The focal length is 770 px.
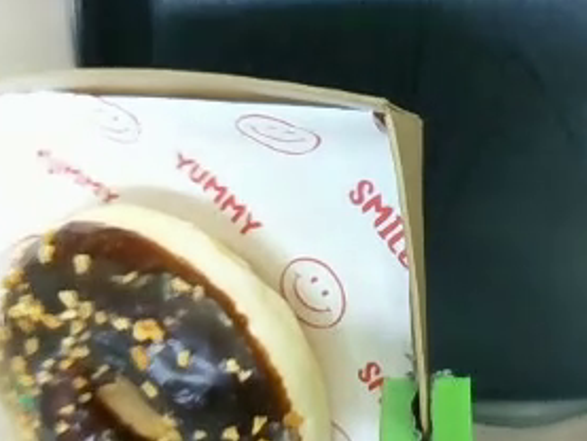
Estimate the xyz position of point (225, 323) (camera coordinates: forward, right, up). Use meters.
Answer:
(0.150, -0.014, -0.020)

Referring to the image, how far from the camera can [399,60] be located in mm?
244

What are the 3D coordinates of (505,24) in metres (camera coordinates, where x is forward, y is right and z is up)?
(0.233, 0.066, 0.063)

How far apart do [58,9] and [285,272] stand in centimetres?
17.1

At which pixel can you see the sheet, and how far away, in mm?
(335, 221), 143 mm

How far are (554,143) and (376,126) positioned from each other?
0.434 feet

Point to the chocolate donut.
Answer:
(147, 369)

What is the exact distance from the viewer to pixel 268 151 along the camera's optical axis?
141mm

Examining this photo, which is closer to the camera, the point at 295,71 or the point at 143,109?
the point at 143,109

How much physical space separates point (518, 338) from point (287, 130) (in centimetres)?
16.9

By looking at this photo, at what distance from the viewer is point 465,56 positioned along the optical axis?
23.9 centimetres

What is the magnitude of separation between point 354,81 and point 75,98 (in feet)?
0.393

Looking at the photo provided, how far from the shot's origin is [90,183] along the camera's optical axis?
15.8 cm

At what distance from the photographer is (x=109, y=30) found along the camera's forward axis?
248mm

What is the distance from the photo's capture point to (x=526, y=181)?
250 millimetres

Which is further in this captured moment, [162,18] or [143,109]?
[162,18]

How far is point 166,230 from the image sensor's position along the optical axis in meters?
0.152

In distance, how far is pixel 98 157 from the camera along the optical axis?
0.509 feet
